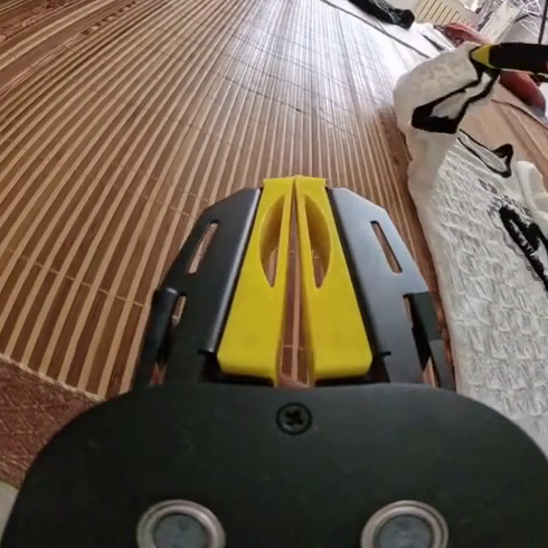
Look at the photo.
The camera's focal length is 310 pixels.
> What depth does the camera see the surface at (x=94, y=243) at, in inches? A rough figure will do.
8 inches.
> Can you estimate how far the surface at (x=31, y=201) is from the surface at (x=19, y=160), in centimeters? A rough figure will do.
That's roughly 4 centimeters.
